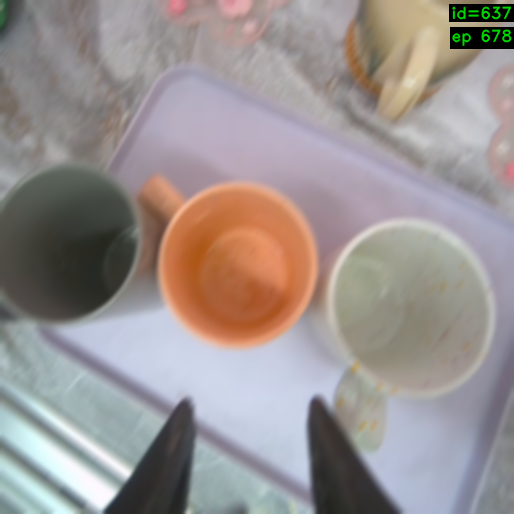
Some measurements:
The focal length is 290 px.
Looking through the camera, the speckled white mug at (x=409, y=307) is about 233 millimetres away.
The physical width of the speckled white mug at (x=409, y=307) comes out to 91 millimetres.
